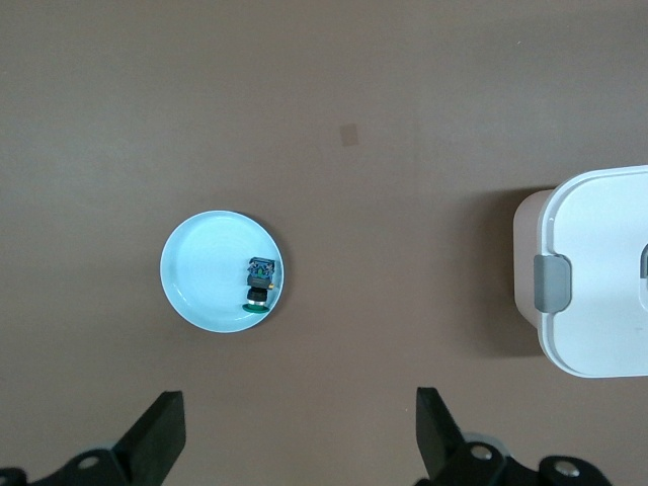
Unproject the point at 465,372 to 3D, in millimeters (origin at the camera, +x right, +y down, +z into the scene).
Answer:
(213, 193, 604)

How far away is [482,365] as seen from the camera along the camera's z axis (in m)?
0.601

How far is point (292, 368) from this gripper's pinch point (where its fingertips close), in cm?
46.8

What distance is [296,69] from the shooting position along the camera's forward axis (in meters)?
0.552

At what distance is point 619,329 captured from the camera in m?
0.432

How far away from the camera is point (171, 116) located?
1.857 feet

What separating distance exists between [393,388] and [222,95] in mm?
508

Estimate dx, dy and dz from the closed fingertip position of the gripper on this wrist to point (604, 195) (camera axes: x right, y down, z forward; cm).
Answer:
(30.6, -11.7, 24.9)

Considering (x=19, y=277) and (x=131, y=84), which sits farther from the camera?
(x=19, y=277)

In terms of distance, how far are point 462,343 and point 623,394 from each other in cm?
26.2

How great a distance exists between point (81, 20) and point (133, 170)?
21.8 centimetres

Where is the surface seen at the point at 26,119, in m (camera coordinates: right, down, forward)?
(-0.443, -0.188, 0.574)

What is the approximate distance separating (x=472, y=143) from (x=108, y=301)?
59.7 centimetres

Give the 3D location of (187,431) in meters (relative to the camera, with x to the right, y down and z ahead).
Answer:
(-0.227, 0.300, 0.634)

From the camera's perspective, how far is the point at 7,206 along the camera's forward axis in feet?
1.944

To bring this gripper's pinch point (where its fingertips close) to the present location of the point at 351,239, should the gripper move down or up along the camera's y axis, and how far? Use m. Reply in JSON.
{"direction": "up", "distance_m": 0.074}

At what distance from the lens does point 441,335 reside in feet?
1.961

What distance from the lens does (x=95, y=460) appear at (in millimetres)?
103

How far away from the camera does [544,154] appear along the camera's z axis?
21.89 inches

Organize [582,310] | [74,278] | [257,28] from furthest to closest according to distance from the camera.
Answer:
[74,278], [257,28], [582,310]

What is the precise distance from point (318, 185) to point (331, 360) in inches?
10.60

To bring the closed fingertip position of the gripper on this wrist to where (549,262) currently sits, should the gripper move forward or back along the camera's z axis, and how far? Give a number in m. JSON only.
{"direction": "forward", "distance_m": 0.262}

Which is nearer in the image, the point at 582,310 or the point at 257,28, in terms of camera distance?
the point at 582,310

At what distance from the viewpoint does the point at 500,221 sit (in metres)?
0.571

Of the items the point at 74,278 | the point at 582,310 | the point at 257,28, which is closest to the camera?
the point at 582,310

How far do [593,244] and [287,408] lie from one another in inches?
18.98

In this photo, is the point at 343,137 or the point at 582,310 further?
the point at 343,137
